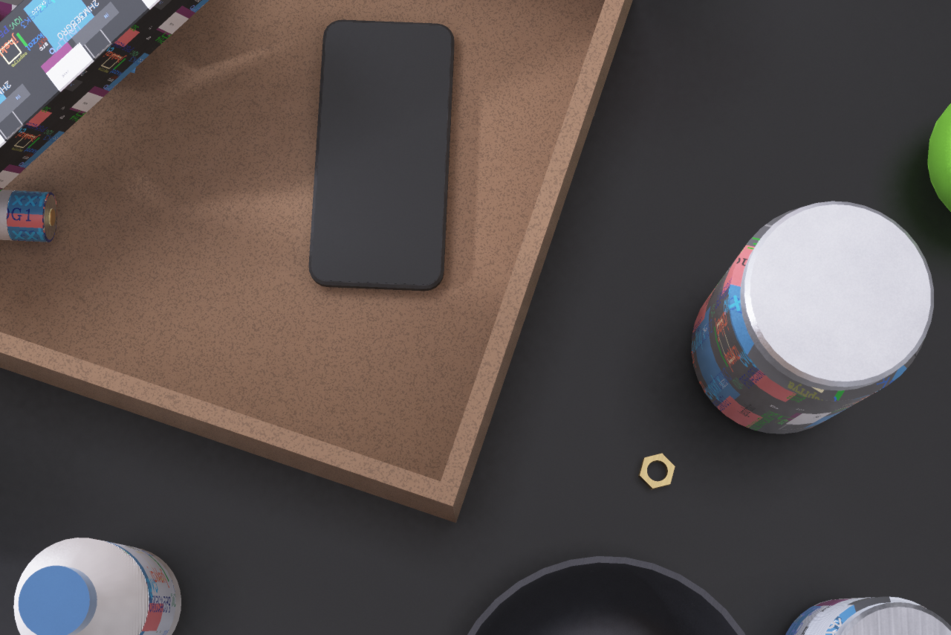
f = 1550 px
1. Is the bottle located at (96, 591) farther from the camera than the nut located at (662, 461), or is it the other way around? Answer in a sentence.
The nut is the farther one.
2. Is the point at (347, 131) farther from the camera than the jar located at (813, 317), or is it the other way around? Answer in a sentence.
The point at (347, 131) is the farther one.
3. Is the phone located at (382, 155) farther from the camera than the point at (169, 413), or is it the other way around? Answer in a sentence.
The phone located at (382, 155) is the farther one.
4. Is the point at (54, 552) farther from the camera than the point at (43, 511), or is it the other way around? Answer in a sentence.
The point at (43, 511) is the farther one.
5. Is the point at (424, 276) farther from the camera than the point at (320, 456), or is it the other way around? Answer in a sentence.
The point at (424, 276) is the farther one.
6. Find the depth of the point at (110, 47). [centimeters] Tell me briefly.
71.5 cm, roughly.
7. Give an estimate of the distance between the point at (347, 131) and the nut located at (662, 461). [centimeters] Answer in a sentence.
The distance is about 23.7 cm.
